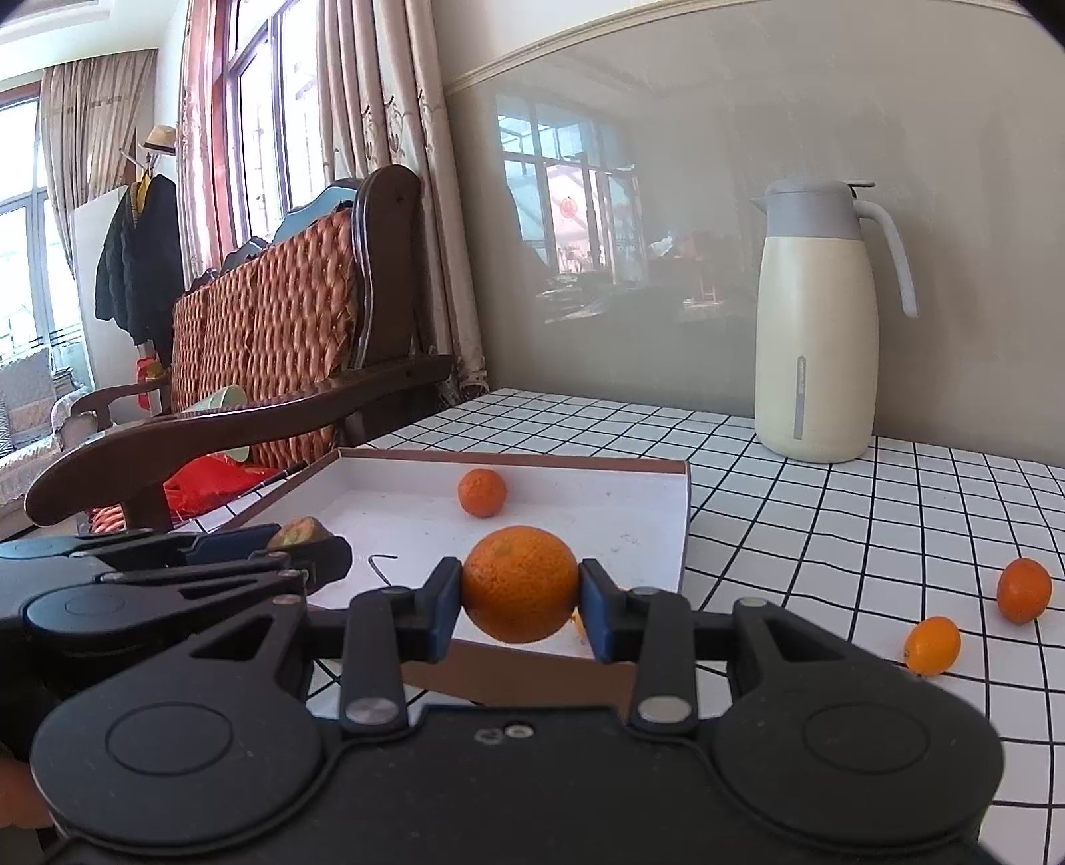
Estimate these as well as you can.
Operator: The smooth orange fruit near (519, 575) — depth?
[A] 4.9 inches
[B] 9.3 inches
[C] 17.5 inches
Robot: A
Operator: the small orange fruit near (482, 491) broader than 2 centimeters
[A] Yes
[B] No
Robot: A
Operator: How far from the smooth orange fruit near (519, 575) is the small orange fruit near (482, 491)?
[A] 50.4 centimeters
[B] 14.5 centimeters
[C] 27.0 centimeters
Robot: C
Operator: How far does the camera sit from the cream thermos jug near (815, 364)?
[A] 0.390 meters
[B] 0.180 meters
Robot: A
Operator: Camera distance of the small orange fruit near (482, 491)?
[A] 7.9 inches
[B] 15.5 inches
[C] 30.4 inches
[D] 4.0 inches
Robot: B
